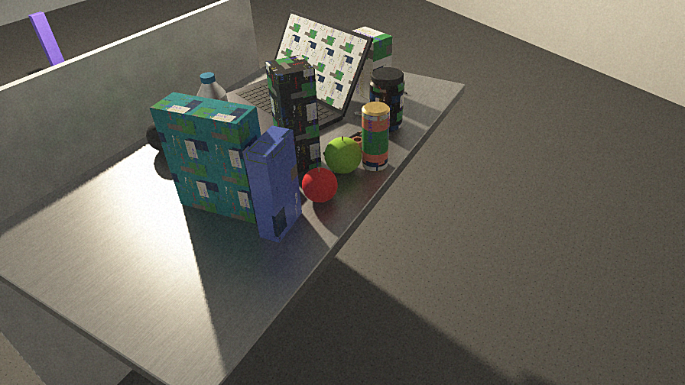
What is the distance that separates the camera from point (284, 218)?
0.75m

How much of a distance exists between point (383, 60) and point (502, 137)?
5.262 feet

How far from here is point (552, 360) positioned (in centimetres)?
145.3

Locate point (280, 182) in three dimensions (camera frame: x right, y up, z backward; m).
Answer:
(-0.098, 0.016, -0.711)

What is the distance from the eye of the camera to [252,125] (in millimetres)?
717

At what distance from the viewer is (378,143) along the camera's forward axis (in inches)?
34.04

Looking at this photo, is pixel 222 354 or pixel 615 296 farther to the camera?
pixel 615 296

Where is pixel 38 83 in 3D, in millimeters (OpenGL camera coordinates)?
(-647, 232, -959)

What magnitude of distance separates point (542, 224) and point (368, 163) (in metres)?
1.34

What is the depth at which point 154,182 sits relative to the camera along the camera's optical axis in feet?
2.96

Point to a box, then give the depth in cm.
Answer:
(209,151), 73.1 cm

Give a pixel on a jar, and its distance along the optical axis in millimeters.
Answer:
(388,92), 961 millimeters

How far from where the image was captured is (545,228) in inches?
76.04

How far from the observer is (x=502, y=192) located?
2.13 meters

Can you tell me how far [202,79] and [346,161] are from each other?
0.36m

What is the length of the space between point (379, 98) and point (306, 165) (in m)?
0.22

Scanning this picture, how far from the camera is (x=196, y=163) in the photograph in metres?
0.76

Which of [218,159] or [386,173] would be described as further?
[386,173]

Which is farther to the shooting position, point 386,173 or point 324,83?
point 324,83
